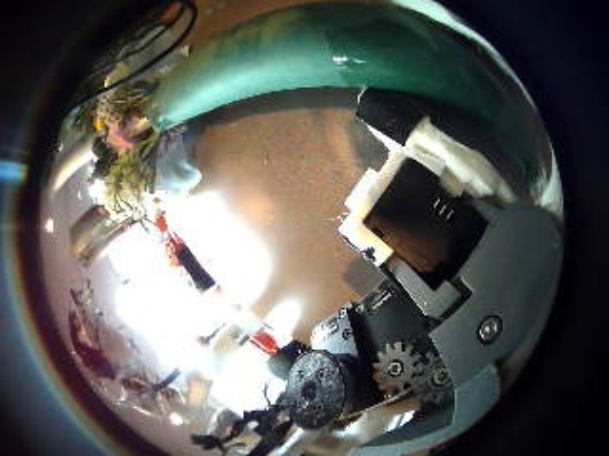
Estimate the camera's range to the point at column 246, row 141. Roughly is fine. 9 cm
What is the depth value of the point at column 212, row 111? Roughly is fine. 9 cm
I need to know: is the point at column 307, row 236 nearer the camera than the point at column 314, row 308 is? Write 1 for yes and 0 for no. 1
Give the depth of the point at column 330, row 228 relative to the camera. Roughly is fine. 9 cm
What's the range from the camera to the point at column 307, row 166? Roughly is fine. 8 cm
